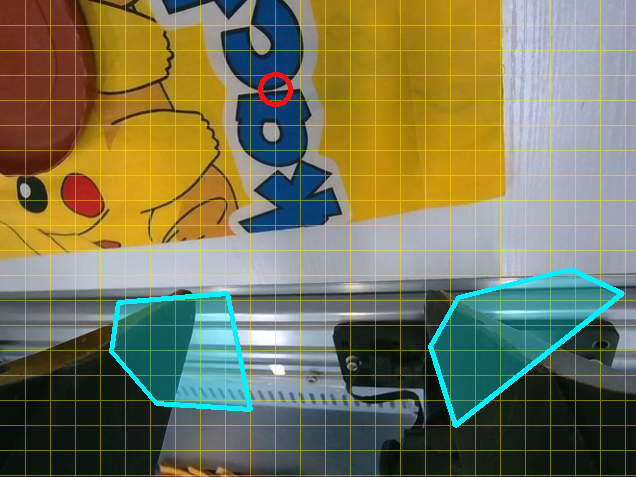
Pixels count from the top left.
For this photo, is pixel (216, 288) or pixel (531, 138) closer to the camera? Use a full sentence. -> In the depth comparison of pixel (216, 288) and pixel (531, 138), the closer one is pixel (531, 138).
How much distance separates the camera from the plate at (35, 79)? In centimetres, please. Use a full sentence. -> From where the picture was taken, the plate at (35, 79) is about 23.7cm away.
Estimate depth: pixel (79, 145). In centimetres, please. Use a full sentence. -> Pixel (79, 145) lies at roughly 25.9cm from the camera.
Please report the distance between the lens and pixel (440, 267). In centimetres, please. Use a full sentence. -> Judging by eye, pixel (440, 267) is 26.7cm from the camera.
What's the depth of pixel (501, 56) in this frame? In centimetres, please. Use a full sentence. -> The estimated depth of pixel (501, 56) from the camera is 18.8cm.
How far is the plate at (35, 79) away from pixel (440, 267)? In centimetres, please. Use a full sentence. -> In the real scene, the plate at (35, 79) and pixel (440, 267) are separated by 28.6cm, point to point.
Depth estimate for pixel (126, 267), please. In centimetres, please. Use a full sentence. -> The range from the camera to pixel (126, 267) is 32.7cm.
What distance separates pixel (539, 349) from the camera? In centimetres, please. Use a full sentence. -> The z-distance from the camera to pixel (539, 349) is 8.9cm.
